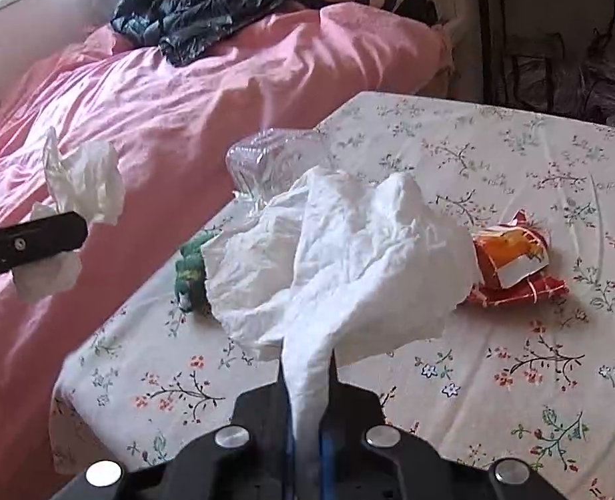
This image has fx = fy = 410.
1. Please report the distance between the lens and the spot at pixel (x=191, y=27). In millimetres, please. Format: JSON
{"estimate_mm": 790}
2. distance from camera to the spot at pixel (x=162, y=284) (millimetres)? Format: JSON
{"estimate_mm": 308}
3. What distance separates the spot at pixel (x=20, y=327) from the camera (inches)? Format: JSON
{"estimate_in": 10.6}
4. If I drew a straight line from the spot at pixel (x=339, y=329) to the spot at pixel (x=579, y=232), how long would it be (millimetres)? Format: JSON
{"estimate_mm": 263}
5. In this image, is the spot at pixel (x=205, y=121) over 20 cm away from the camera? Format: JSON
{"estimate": true}
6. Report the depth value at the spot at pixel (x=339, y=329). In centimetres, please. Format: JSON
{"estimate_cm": 9.8}
